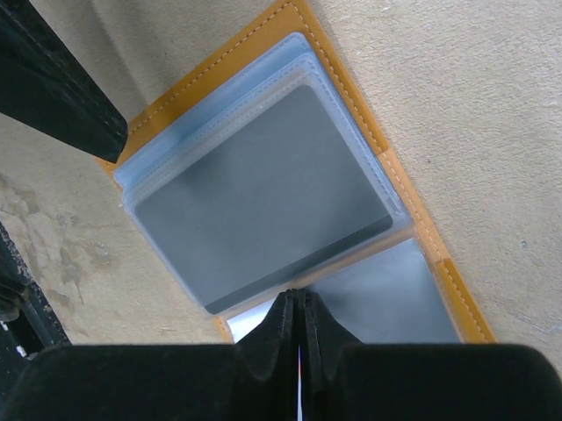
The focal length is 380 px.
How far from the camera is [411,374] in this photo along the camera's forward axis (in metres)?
0.032

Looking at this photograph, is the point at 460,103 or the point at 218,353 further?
the point at 460,103

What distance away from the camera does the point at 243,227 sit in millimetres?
141

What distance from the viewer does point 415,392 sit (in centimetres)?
3.0

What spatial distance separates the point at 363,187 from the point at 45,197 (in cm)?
15.4

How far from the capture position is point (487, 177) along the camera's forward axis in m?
0.120

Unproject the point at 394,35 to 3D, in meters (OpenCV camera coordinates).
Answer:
(0.036, -0.055, 0.117)

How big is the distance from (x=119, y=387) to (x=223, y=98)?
0.114 metres

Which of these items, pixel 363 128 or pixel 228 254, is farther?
pixel 228 254

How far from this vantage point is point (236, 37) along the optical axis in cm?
13.2

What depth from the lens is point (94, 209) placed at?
0.180m

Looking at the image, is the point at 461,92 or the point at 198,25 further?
the point at 198,25

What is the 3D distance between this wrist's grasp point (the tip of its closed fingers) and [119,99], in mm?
110

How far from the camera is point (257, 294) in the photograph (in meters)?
0.150

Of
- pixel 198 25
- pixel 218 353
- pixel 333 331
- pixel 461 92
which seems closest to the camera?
pixel 218 353

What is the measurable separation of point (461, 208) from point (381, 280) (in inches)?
1.48

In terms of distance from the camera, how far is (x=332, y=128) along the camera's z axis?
0.394 ft

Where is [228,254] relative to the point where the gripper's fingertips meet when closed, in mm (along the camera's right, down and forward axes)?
(-27, -21, 1)

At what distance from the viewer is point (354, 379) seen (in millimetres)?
32

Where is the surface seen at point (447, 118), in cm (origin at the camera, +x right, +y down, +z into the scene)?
(5.3, -2.9, 11.9)

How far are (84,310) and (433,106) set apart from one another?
192 millimetres

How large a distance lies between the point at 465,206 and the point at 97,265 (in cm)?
16.7

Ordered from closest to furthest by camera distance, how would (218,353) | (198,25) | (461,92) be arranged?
(218,353), (461,92), (198,25)

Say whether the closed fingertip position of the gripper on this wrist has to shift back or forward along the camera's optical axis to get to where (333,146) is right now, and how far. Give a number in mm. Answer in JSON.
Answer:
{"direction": "back", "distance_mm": 24}

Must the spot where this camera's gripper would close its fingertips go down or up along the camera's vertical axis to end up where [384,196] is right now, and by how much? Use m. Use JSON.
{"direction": "up", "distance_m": 0.042}

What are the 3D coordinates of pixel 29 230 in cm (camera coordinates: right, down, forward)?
(-12.7, 1.0, 19.9)

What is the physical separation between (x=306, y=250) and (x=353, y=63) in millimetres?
65
